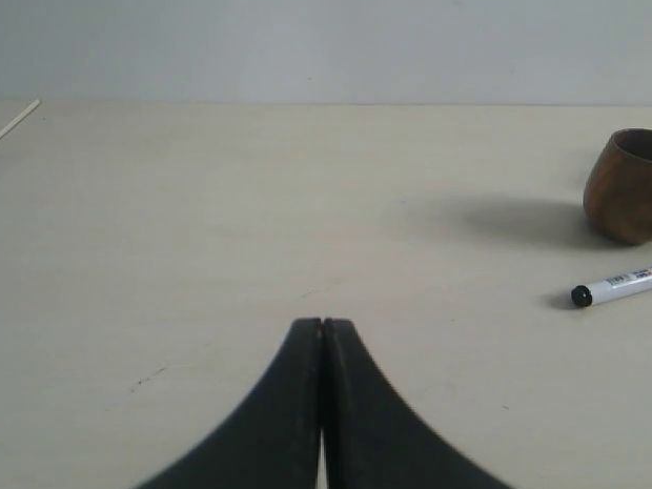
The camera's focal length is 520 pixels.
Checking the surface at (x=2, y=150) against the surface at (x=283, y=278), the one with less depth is the surface at (x=283, y=278).
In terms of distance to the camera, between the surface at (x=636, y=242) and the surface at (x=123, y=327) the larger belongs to the surface at (x=636, y=242).
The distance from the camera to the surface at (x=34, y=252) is 41.9 centimeters.
